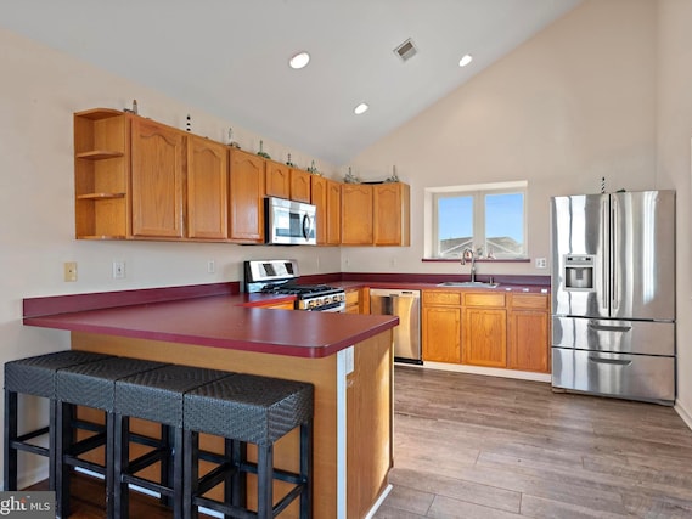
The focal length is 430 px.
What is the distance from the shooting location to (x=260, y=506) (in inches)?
61.0

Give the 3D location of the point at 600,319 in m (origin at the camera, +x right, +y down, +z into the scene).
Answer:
(2.17, 0.51, 3.58)

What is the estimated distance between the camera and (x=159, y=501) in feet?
7.17

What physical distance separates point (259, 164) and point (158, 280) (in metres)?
1.25

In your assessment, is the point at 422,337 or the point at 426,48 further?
the point at 422,337

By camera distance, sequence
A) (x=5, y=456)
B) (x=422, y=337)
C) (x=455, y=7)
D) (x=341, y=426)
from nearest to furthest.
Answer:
1. (x=341, y=426)
2. (x=5, y=456)
3. (x=455, y=7)
4. (x=422, y=337)

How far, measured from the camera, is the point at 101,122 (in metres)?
2.59

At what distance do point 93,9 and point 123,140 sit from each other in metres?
0.66

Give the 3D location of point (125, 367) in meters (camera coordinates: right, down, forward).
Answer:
(-1.03, 0.51, 2.03)

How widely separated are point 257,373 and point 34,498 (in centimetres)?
136

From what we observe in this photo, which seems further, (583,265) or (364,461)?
(583,265)

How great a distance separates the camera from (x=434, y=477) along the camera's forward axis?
234 cm

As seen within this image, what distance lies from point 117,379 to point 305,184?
9.32ft

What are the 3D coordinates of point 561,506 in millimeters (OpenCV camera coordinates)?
(1050, 1203, 2050)

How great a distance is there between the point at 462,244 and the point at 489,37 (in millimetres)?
2191

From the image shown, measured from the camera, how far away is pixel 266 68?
322 cm

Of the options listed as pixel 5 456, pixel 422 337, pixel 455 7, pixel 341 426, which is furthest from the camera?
pixel 422 337

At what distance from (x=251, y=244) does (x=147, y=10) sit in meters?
2.01

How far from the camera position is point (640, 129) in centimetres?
399

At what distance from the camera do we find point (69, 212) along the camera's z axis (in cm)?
251

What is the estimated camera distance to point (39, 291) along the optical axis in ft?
7.75

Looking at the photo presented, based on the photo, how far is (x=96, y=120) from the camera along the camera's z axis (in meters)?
2.61

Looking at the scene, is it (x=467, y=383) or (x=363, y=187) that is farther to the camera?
(x=363, y=187)
